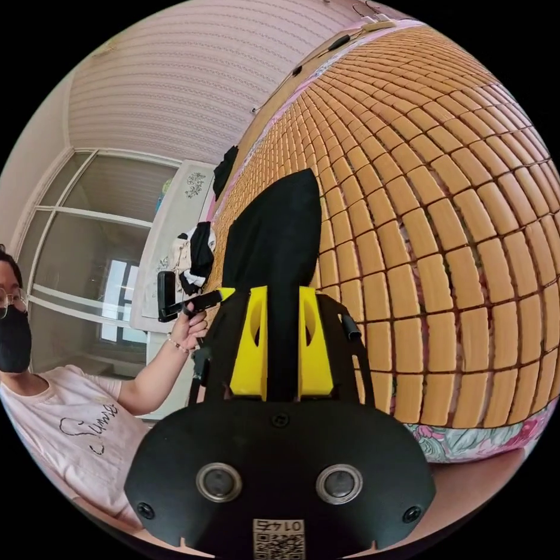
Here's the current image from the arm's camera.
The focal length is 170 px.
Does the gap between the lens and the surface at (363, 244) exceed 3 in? yes
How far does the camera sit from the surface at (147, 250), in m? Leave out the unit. 1.169
